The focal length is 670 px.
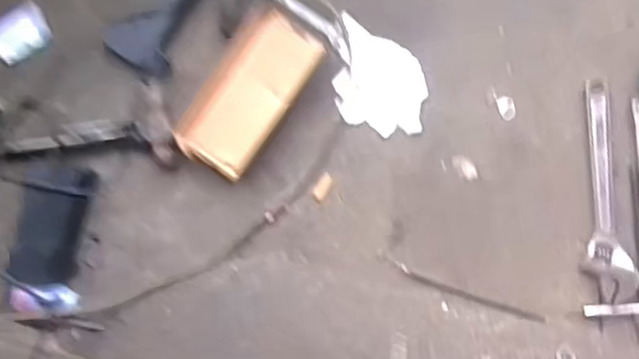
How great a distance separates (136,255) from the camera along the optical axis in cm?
93.6

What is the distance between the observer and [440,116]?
87.9 cm

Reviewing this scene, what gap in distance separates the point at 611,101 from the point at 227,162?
0.499 meters

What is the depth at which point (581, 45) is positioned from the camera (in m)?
0.842

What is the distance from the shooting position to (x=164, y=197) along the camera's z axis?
3.074ft

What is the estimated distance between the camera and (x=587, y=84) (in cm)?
83.3

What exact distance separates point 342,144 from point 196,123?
0.656 feet

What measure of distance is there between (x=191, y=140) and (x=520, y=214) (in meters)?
0.449

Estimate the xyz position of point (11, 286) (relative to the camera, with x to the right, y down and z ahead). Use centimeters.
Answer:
(-43.5, 15.1, 96.8)

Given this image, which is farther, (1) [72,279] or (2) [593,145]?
(1) [72,279]

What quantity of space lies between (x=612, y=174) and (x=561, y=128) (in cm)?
8.7

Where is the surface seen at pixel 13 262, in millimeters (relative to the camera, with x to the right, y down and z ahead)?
(-436, 118, 977)

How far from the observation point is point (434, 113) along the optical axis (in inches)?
34.66

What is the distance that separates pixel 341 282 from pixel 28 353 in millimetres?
448

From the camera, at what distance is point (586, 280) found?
32.89 inches

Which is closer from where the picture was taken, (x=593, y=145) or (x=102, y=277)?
(x=593, y=145)

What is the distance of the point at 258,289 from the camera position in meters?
0.928

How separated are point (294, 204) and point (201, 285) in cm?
17.0

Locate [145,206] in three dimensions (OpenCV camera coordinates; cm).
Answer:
(-24.0, 3.7, 93.7)

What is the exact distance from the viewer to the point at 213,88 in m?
0.910
